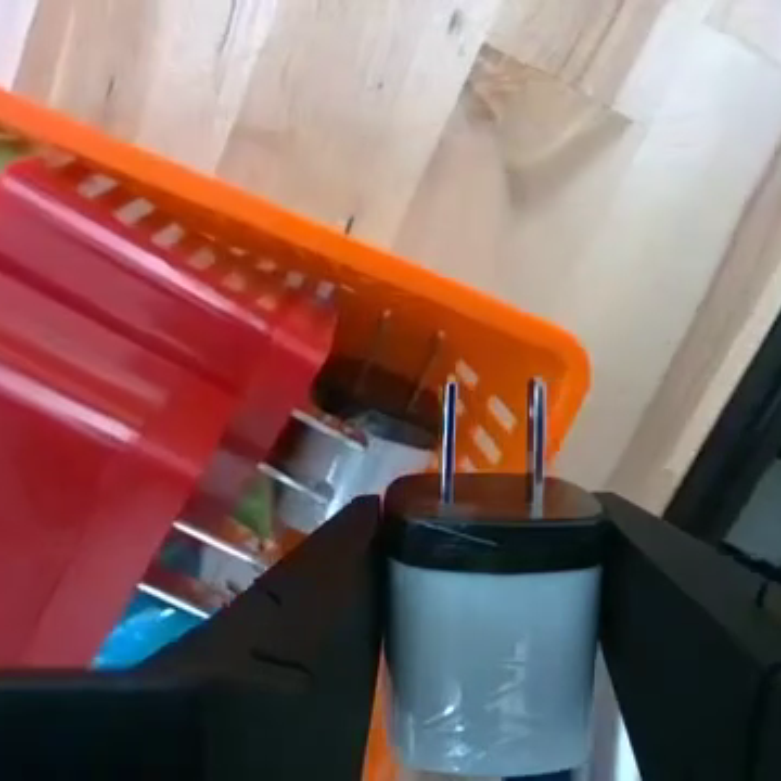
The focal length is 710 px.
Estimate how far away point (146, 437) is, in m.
0.09
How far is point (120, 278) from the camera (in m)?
0.10
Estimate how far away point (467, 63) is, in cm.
15.1
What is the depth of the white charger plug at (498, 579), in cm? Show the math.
True span: about 2.7 cm
Edge pixels: (385, 579), (599, 579)
Apparent span = 599 - 385 = 214 px
Depth = focal length * true span / apparent span = 710 * 2.7 / 214 = 9.0 cm
